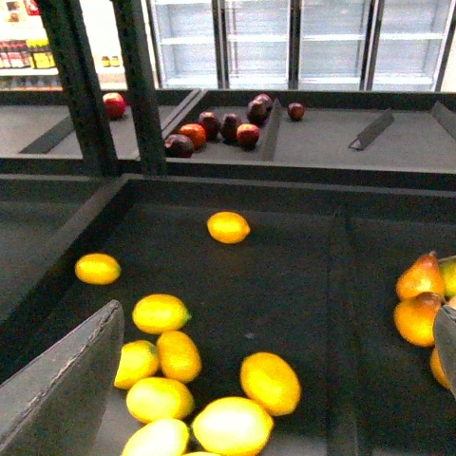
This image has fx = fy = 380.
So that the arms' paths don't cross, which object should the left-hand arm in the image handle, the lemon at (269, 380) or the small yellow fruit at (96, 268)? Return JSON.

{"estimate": "the small yellow fruit"}

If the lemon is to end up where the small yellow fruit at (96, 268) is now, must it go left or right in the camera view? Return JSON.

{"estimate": "left"}

